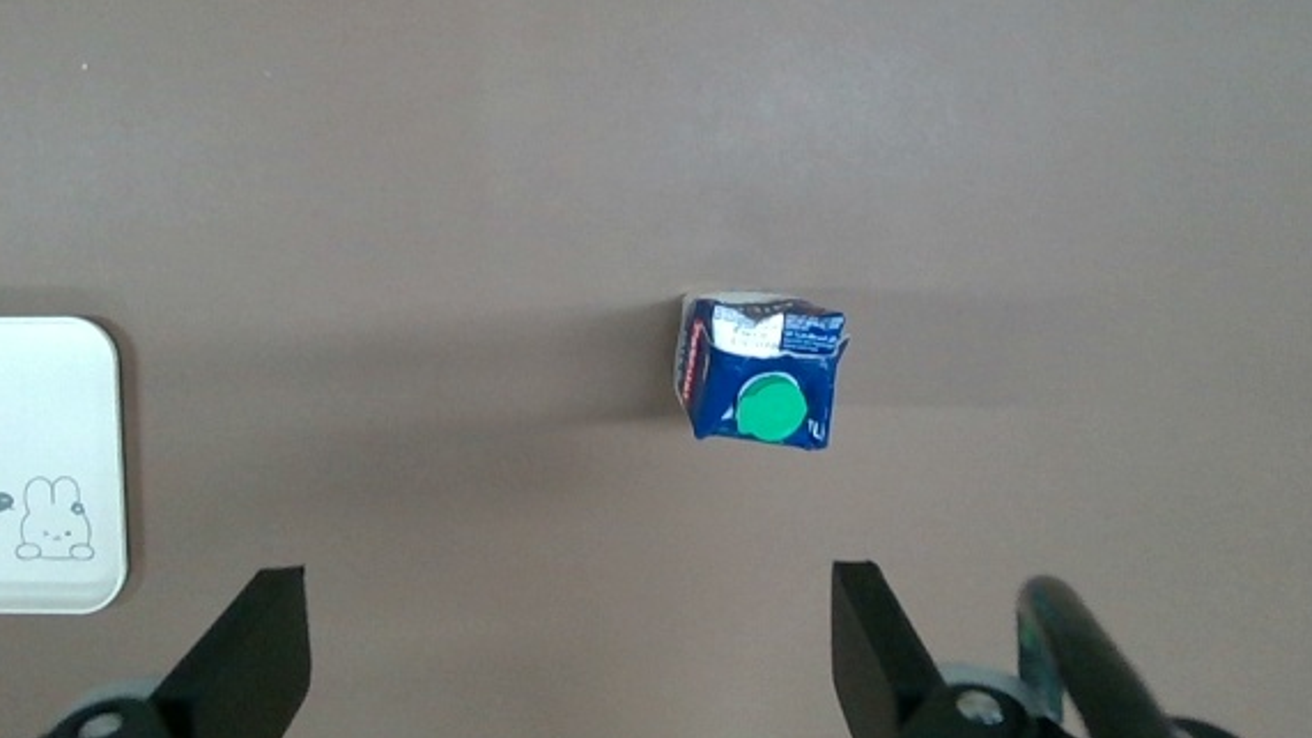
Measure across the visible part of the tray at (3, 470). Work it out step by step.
Physical size ≈ 22.1 cm
Edges: (8, 318), (8, 612)
Apparent size = 612 − 318 = 294 px
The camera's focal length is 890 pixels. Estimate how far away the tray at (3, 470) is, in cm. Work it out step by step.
Distance = focal length × physical size ÷ apparent size = 890 × 22.1 ÷ 294 = 66.9 cm
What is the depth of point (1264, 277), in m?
0.61
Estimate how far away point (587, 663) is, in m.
0.65
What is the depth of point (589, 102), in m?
0.62
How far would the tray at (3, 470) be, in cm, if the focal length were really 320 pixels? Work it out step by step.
Distance = focal length × physical size ÷ apparent size = 320 × 22.1 ÷ 294 = 24.1 cm
